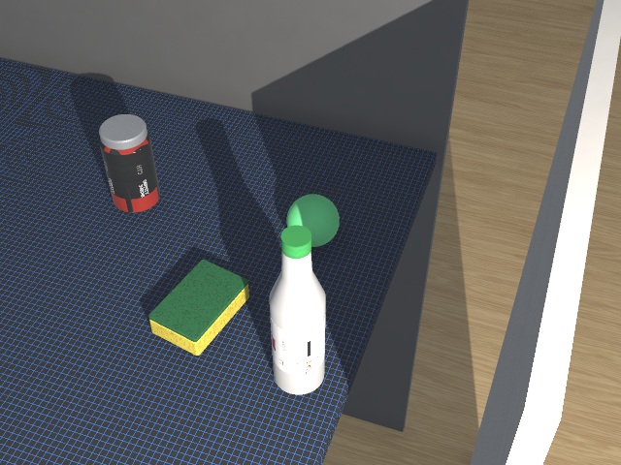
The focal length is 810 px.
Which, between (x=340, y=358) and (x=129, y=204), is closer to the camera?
(x=340, y=358)

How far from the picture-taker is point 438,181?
1.300 meters

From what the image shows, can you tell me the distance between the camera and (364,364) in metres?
1.707

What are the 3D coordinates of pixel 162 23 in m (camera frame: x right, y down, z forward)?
(-0.232, -0.327, 1.272)

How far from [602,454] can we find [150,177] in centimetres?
123.1

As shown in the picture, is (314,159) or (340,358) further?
(314,159)

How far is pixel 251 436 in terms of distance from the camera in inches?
35.44

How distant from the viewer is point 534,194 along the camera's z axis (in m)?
2.395

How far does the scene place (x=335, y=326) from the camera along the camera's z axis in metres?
1.009

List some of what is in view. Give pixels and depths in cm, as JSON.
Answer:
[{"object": "sponge", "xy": [199, 306], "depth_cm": 98.9}, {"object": "bottle", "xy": [297, 317], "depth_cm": 84.0}]

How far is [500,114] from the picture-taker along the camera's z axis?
266.9 centimetres

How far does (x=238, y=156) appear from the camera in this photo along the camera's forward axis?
124.2 cm

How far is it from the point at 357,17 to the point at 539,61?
1922 millimetres

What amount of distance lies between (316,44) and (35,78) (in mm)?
516

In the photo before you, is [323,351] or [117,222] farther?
[117,222]

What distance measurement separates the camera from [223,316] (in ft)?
3.263

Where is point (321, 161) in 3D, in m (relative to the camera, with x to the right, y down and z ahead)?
(0.017, -0.108, 1.234)

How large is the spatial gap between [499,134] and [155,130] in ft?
5.139
